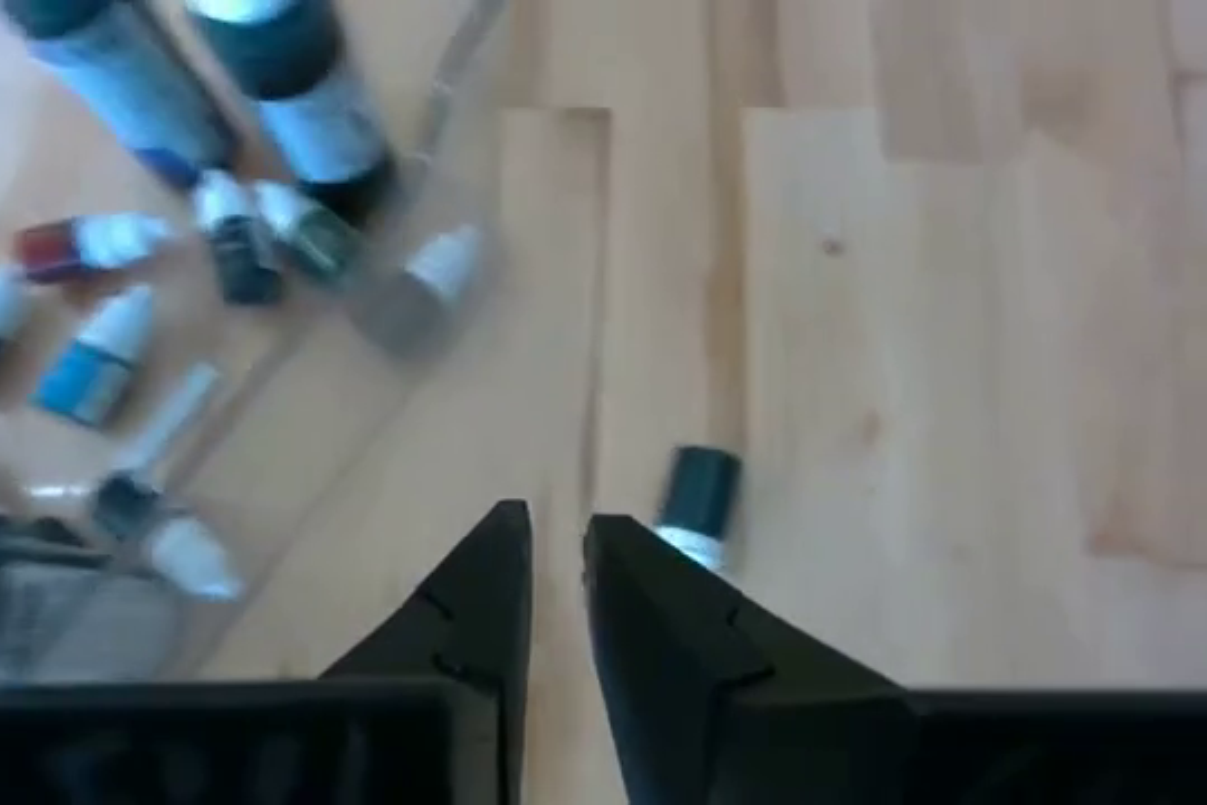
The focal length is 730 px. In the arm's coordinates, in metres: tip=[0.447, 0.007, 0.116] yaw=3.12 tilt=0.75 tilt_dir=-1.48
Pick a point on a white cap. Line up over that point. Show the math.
White cap: pixel (121, 323)
Where the gripper would land: (574, 616)
Gap right in the image ≈ -0.144 m
Gap up in the image ≈ 0.093 m
Image right, in the arm's axes = (cos(yaw), sin(yaw)) = (cos(3.12), sin(3.12)) = (-1.000, 0.022)
Image up, in the arm's axes = (-sin(yaw), cos(yaw)) = (-0.022, -1.000)
Move = gap right × image right + gap up × image up = -0.144 × (-1.000, 0.022) + 0.093 × (-0.022, -1.000) = (0.142, -0.096) m
Goal = tip + move = (0.447, 0.007) + (0.142, -0.096) = (0.589, -0.089) m
Distance to move = √(0.142² + (-0.096)²) = 0.171 m
Lined up already (within 0.02 m)? 0.171 ≥ 0.02, so no
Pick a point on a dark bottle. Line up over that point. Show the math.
Dark bottle: pixel (276, 36)
Where the gripper would land: (574, 616)
Gap right in the image ≈ -0.064 m
Gap up in the image ≈ 0.123 m
Image right, in the arm's axes = (cos(yaw), sin(yaw)) = (cos(3.12), sin(3.12)) = (-1.000, 0.022)
Image up, in the arm's axes = (-sin(yaw), cos(yaw)) = (-0.022, -1.000)
Move = gap right × image right + gap up × image up = -0.064 × (-1.000, 0.022) + 0.123 × (-0.022, -1.000) = (0.061, -0.124) m
Goal = tip + move = (0.447, 0.007) + (0.061, -0.124) = (0.508, -0.117) m
Distance to move = √(0.061² + (-0.124)²) = 0.138 m
Lined up already (within 0.02 m)? 0.138 ≥ 0.02, so no
